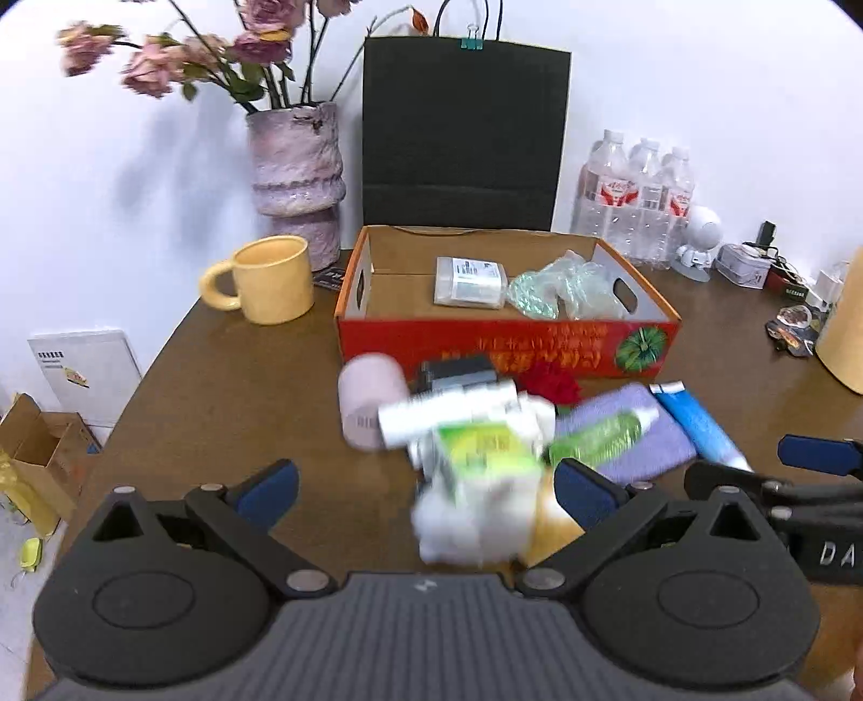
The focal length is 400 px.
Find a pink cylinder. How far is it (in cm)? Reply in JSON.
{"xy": [368, 398], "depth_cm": 27.8}
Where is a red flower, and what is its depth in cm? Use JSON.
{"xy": [552, 384], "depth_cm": 32.5}
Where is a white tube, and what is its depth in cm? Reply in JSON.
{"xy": [448, 413], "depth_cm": 26.7}
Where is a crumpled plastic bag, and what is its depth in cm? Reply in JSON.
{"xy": [566, 290], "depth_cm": 43.4}
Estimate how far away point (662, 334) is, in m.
0.342
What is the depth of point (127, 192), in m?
0.527
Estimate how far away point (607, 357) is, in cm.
35.7
